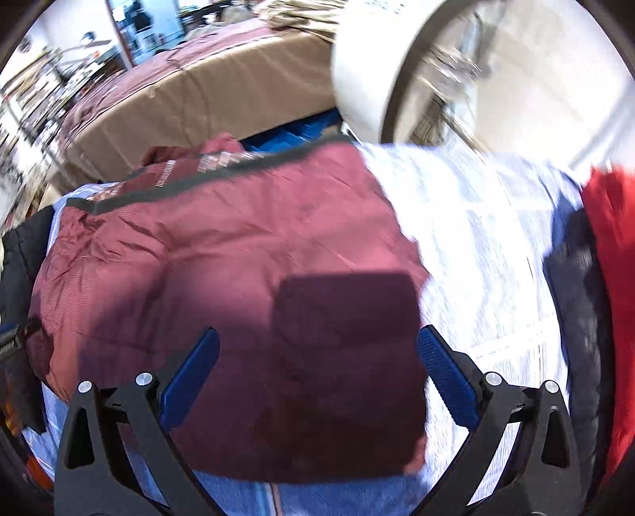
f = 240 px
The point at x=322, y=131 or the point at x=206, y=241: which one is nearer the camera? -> The point at x=206, y=241
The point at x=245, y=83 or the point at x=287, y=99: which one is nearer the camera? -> The point at x=245, y=83
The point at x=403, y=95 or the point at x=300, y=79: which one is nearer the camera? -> The point at x=403, y=95
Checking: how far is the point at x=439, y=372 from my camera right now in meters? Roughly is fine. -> 0.08 metres
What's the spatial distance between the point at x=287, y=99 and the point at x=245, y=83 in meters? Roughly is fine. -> 0.20 metres
